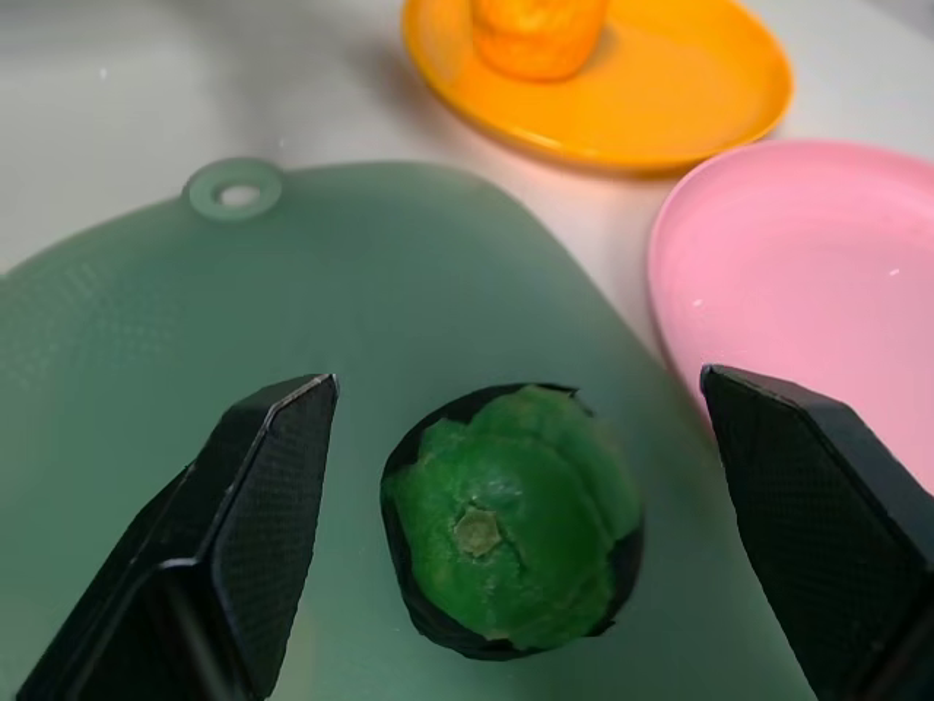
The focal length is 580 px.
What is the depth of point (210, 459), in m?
0.067
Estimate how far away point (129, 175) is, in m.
0.227
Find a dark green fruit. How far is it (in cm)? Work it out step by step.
Pixel: (514, 507)
Opposite edges: (479, 392), (548, 649)
Apparent size = sqrt((548 - 479)^2 + (649 - 392)^2) = 266 px
Real size: about 5.4 cm
Distance = focal length * real size / apparent size = 580 * 5.4 / 266 = 11.8 cm
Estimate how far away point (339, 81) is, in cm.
27.7
